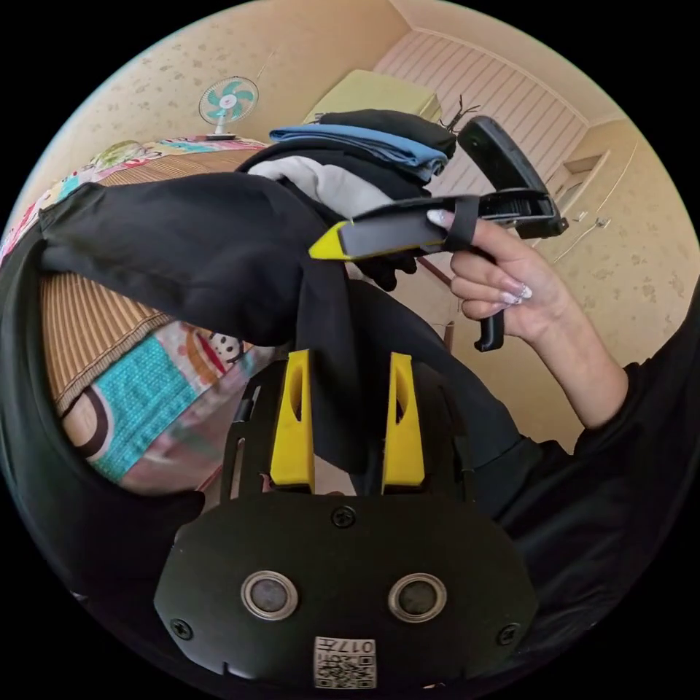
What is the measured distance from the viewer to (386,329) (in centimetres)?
23.1

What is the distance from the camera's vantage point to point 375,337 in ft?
0.734
